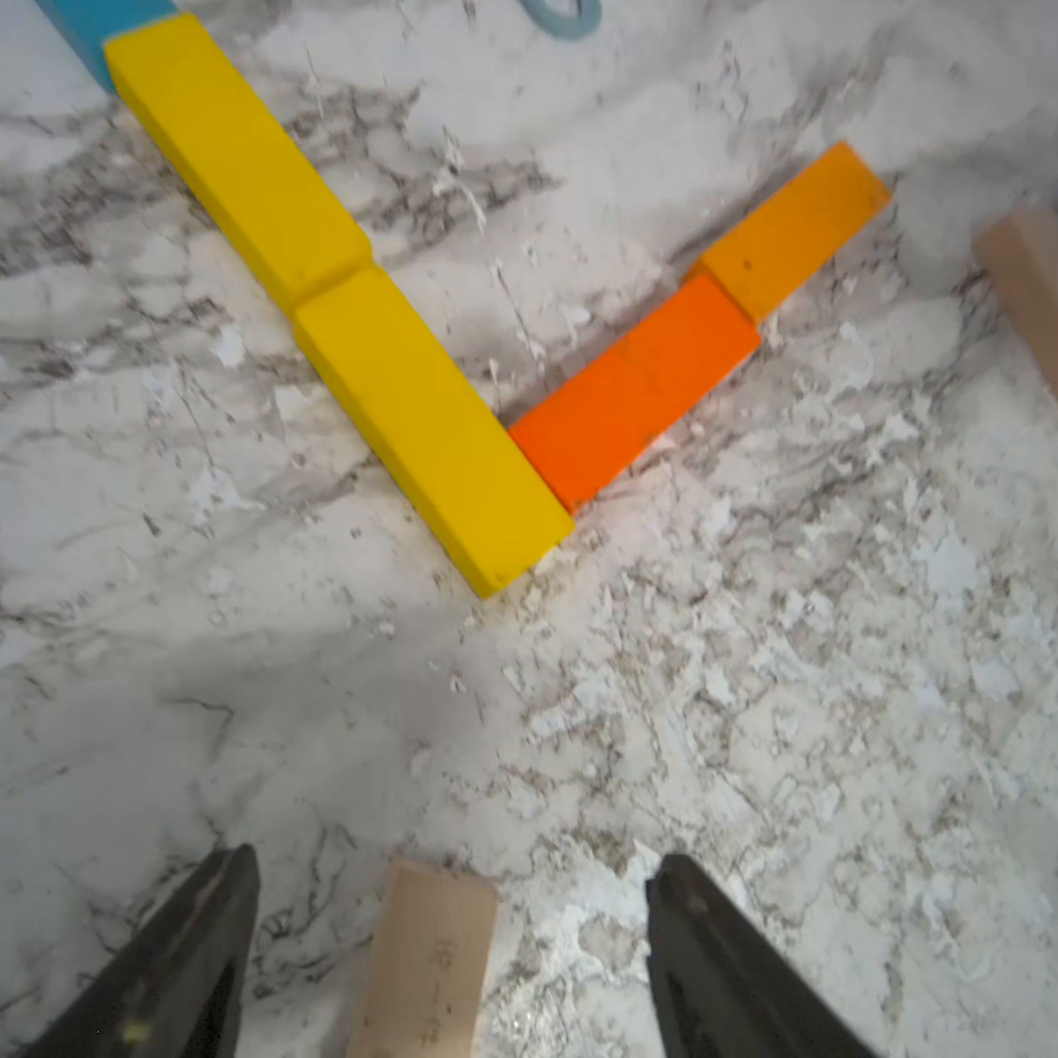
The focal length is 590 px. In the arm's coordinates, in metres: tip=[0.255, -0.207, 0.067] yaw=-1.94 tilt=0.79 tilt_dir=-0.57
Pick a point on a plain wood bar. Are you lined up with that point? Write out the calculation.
Plain wood bar: pixel (427, 961)
Where the gripper would land if lowered vertically: (396, 826)
Gap right in the image ≈ 0.007 m
Gap up in the image ≈ -0.025 m
Image right, in the arm's axes = (cos(yaw), sin(yaw)) = (cos(-1.94), sin(-1.94)) = (-0.361, -0.933)
Image up, in the arm's axes = (-sin(yaw), cos(yaw)) = (0.933, -0.361)
Move = gap right × image right + gap up × image up = 0.007 × (-0.361, -0.933) + (-0.025) × (0.933, -0.361) = (-0.026, 0.002) m
Goal = tip + move = (0.255, -0.207) + (-0.026, 0.002) = (0.229, -0.205) m
Length of the move = √((-0.026)² + 0.002²) = 0.026 m
Lined up (within 0.02 m)? 0.026 ≥ 0.02, so no
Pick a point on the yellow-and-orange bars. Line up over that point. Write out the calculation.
Yellow-and-orange bars: pixel (430, 430)
Where the gripper would land if lowered vertically: (396, 826)
Gap right in the image ≈ 0.004 m
Gap up in the image ≈ 0.093 m
Image right, in the arm's axes = (cos(yaw), sin(yaw)) = (cos(-1.94), sin(-1.94)) = (-0.361, -0.933)
Image up, in the arm's axes = (-sin(yaw), cos(yaw)) = (0.933, -0.361)
Move = gap right × image right + gap up × image up = 0.004 × (-0.361, -0.933) + 0.093 × (0.933, -0.361) = (0.085, -0.037) m
Goal = tip + move = (0.255, -0.207) + (0.085, -0.037) = (0.340, -0.244) m
Length of the move = √(0.085² + (-0.037)²) = 0.093 m
Lined up to begin with (within 0.02 m)? 0.093 ≥ 0.02, so no
